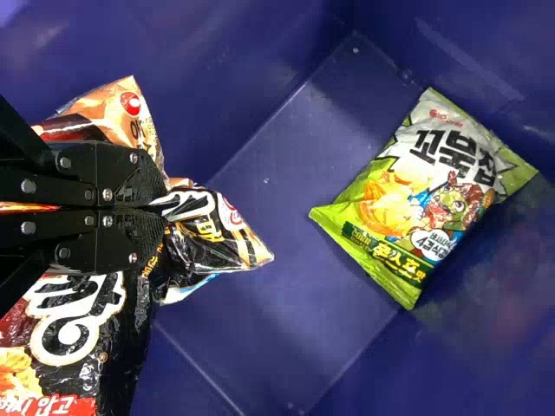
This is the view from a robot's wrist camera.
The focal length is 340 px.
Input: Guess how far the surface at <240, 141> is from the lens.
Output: 31.0 centimeters.
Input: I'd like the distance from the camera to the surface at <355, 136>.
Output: The surface at <355, 136> sits about 31.2 centimeters away.
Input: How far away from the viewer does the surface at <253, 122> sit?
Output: Looks like 30.5 centimeters.
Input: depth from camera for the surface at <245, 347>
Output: It's roughly 30.0 centimeters from the lens.
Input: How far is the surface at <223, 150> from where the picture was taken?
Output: It's 30.0 centimeters away.
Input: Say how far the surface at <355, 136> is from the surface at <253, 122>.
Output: About 9.3 centimeters apart.
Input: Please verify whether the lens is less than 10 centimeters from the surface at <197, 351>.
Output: no
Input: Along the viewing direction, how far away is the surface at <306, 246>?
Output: Approximately 30.6 centimeters.
